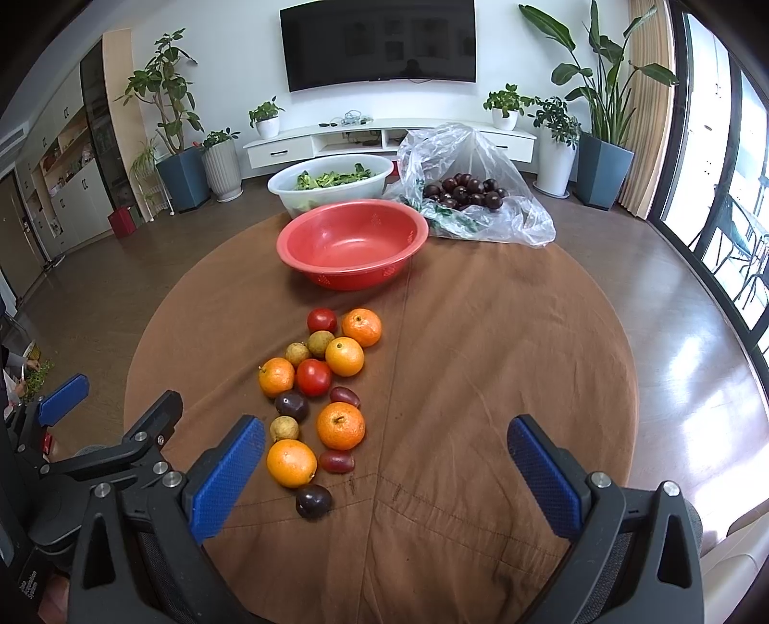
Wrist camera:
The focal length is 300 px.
nearer to lens (the big orange at column 340, row 423 / the red bowl at column 345, row 246):
the big orange
the big orange at column 340, row 423 width estimate:
3.9cm
the brown cloth at column 436, row 529 z-depth:
18.0cm
